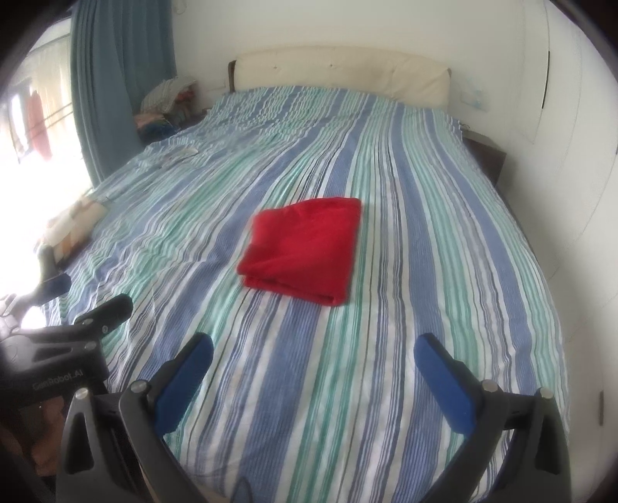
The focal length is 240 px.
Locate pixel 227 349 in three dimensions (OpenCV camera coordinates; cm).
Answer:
(-12.5, 12.4, 32.6)

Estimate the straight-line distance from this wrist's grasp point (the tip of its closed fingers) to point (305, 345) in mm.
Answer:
213

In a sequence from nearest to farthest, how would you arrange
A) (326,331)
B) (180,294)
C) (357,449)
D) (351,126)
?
(357,449) → (326,331) → (180,294) → (351,126)

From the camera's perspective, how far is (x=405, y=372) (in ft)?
0.97

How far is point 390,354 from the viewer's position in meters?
0.32

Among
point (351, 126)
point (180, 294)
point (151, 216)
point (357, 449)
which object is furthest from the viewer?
point (351, 126)

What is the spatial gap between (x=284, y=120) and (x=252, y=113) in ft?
0.99

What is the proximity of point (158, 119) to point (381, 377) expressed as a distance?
240.6cm

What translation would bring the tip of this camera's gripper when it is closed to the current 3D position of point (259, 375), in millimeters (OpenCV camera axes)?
(-72, 112, 169)

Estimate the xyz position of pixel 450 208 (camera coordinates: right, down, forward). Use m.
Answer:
(0.368, -0.153, 0.541)

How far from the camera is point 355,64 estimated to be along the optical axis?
115.0 centimetres

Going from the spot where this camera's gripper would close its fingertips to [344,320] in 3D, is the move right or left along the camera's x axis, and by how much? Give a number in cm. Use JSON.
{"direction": "right", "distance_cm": 4.9}

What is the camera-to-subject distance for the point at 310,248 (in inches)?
16.64

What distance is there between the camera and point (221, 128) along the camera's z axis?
3.894 feet

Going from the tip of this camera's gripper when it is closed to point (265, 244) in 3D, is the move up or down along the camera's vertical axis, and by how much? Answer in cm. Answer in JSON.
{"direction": "up", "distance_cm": 7.7}

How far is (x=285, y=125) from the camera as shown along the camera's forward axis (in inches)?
44.11

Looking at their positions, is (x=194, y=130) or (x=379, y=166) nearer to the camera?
(x=379, y=166)

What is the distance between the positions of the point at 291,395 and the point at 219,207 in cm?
48.4

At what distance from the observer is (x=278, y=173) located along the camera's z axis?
0.69 metres

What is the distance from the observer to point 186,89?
154.2cm

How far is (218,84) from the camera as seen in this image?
1.59 meters

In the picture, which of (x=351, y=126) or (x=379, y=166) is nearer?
(x=379, y=166)

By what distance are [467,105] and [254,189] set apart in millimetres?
1783

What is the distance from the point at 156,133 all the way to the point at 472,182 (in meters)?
2.33

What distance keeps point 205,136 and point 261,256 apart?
1.12 metres

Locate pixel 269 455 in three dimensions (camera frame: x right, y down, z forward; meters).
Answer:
(-0.053, 0.237, 0.226)
